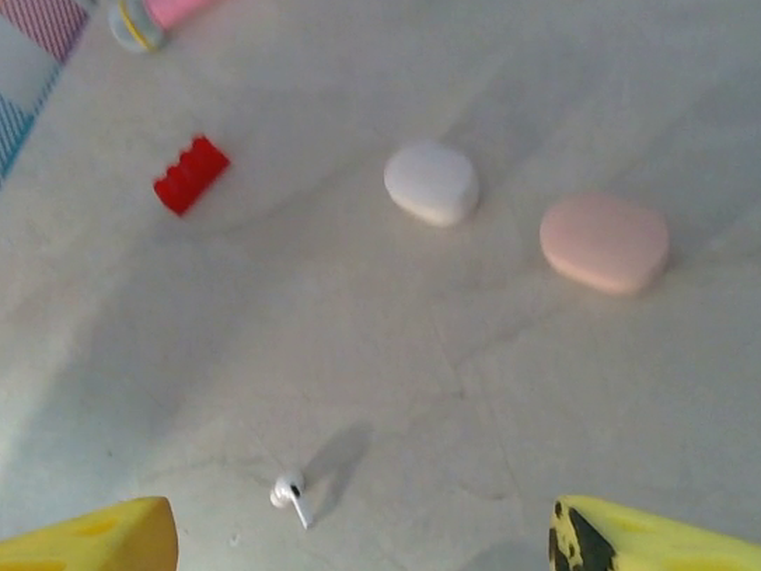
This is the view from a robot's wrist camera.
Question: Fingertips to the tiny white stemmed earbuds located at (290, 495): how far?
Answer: 222 millimetres

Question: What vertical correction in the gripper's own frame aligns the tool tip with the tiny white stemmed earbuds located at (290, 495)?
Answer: down 149 millimetres

